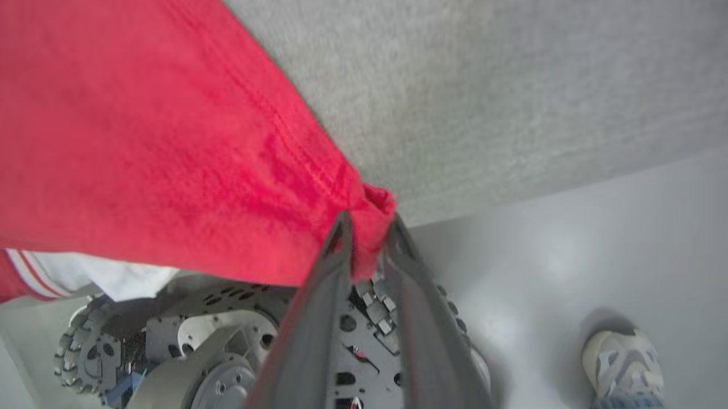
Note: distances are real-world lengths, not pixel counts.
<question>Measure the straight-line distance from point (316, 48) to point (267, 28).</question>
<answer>0.8 inches</answer>
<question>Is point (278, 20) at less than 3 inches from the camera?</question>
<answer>No</answer>
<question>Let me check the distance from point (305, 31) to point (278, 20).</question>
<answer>0.5 inches</answer>
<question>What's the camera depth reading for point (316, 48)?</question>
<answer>4.4 inches</answer>
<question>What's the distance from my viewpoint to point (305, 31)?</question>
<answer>4.3 inches</answer>
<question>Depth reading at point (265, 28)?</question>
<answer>4.3 inches</answer>
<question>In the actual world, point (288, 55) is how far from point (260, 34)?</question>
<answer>0.5 inches</answer>
